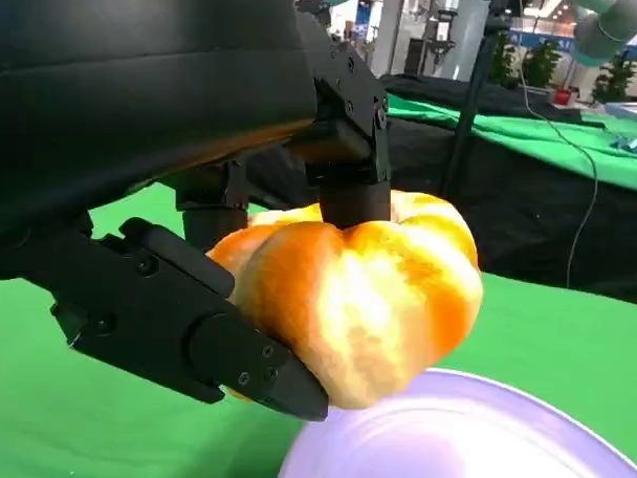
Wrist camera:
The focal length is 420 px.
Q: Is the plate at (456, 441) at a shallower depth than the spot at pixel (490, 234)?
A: yes
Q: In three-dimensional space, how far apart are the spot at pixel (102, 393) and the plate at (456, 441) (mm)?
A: 205
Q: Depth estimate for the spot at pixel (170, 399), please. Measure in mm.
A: 243
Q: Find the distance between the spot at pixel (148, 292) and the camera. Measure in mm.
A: 82
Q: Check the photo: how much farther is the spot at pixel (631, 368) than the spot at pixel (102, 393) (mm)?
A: 75
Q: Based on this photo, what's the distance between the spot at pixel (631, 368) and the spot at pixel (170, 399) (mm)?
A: 340
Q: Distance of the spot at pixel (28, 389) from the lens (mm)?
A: 238
